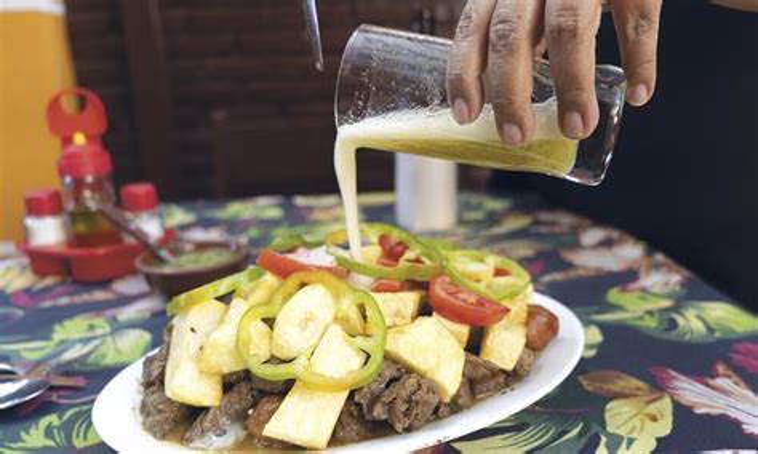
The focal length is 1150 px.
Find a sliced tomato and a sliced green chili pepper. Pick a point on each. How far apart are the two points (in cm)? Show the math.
Sliced tomato: pixel (290, 264), depth: about 66.5 cm
Sliced green chili pepper: pixel (304, 358), depth: about 59.7 cm
Difference across the image: about 4.9 cm
Depth difference = 66.5 - 59.7 = 6.8 cm
Straight-line distance = sqrt(difference across the image^2 + depth difference^2) = sqrt(4.9^2 + 6.8^2) = 8.4 cm
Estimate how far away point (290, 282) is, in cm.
64.4
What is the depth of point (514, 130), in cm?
55.3
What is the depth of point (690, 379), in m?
0.664
